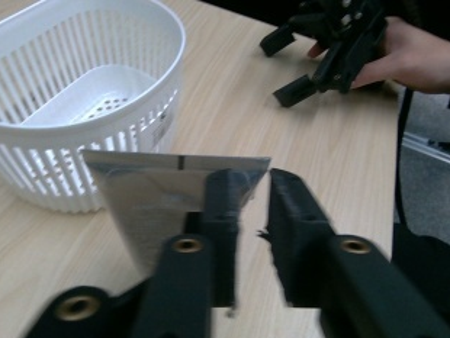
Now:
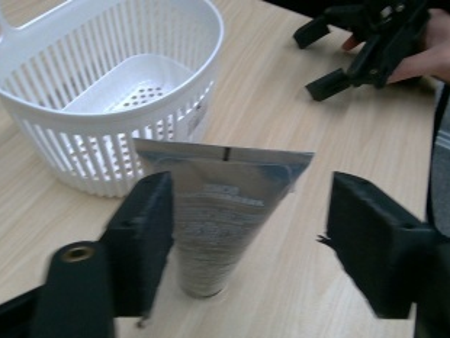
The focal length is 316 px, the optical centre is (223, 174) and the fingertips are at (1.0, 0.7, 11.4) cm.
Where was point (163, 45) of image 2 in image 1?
[128, 57]
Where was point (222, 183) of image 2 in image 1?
[180, 193]
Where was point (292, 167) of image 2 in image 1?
[250, 173]
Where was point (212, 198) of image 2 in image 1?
[171, 209]
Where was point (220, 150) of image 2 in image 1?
[173, 159]
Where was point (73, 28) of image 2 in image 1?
[29, 39]
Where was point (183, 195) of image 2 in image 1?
[140, 207]
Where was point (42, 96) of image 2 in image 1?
out of view
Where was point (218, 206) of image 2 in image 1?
[178, 217]
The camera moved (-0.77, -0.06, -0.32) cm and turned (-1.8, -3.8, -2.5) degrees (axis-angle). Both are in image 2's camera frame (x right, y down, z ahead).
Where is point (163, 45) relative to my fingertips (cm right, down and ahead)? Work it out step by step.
Same point in image 1: (128, 57)
Lens distortion: small
Corrected for the turn = (128, 57) rotated by (1.8, 3.8, 2.5) degrees = (155, 44)
Parallax in x = 155 - 163 = -8 px, too small to triangulate
Estimated depth ≈ 29.3 cm
Right of the camera = (x - centre x) · depth / focal length = (163 - 223) · 29.3 / 316 = -5.6 cm
Down from the camera = (y - centre y) · depth / focal length = (45 - 174) · 29.3 / 316 = -12.0 cm
Offset = (right, down, depth) - fingertips = (-5.6, -12.0, 29.3) - (1.0, 0.7, 11.4) = (-6.6, -12.7, 17.9) cm
Between the fingers? no
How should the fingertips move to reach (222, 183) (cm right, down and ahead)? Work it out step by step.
Same point in image 1: (180, 193)
Lens distortion: small
Corrected for the turn = (180, 193) rotated by (1.8, 3.8, 2.5) degrees = (201, 182)
Parallax in x = 201 - 222 = -21 px
Pixels from centre = 201 - 223 = -22 px
Depth = (focal length · move right - pixels from centre · move ahead) / parallax = (316 · (-0.77) - (-22) · (-0.32)) / (-21) = (-243.32 - 7.04) / (-21) = -250.36 / (-21) = 11.9 cm
Right of the camera = (x - centre x) · depth / focal length = (222 - 223) · 11.9 / 316 = 0.0 cm
Down from the camera = (y - centre y) · depth / focal length = (183 - 174) · 11.9 / 316 = 0.3 cm
Offset = (right, down, depth) - fingertips = (0.0, 0.3, 11.9) - (1.0, 0.7, 11.4) = (-1.0, -0.4, 0.5) cm
Between the fingers? maybe
